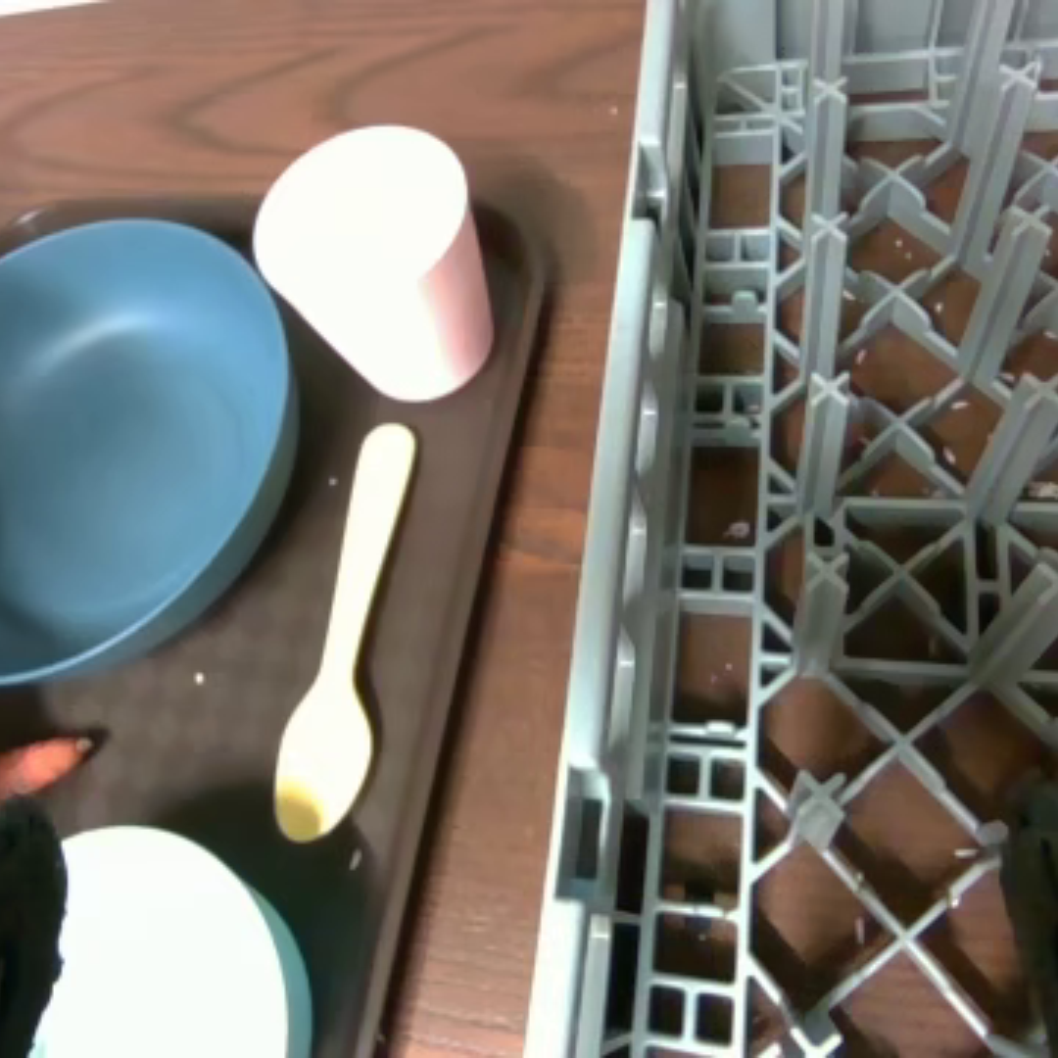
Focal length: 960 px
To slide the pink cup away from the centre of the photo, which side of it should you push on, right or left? right
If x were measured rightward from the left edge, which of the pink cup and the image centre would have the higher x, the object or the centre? the centre
